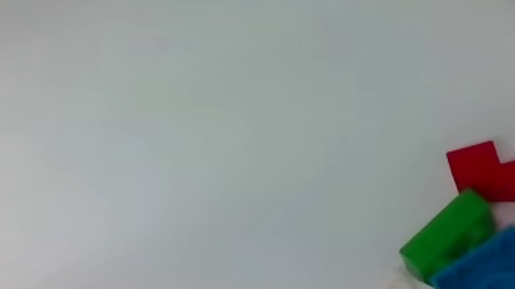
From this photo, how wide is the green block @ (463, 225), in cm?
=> Approx. 1.4 centimetres
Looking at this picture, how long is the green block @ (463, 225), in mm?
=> Approx. 32 millimetres
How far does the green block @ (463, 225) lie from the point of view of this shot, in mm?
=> Approx. 295 millimetres
